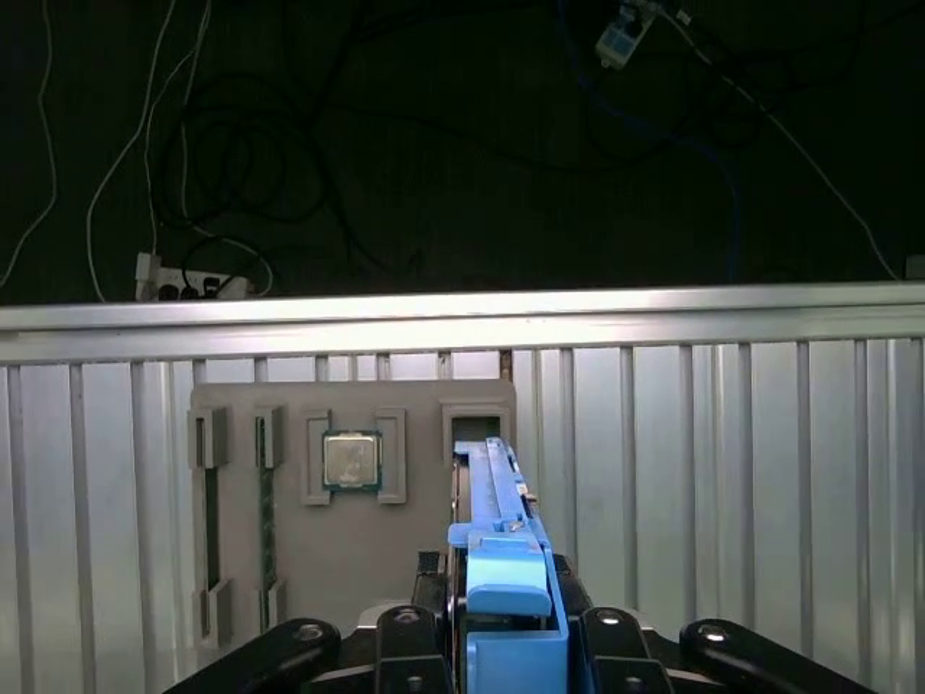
Planning a pinch grasp: is the processor chip @ (351, 451) narrower than the 2 centimetres finger gap?
[a] No [b] Yes
[a]
Depth to the processor chip @ (351, 451), please.
[a] 24.6 centimetres [b] 34.9 centimetres
[b]
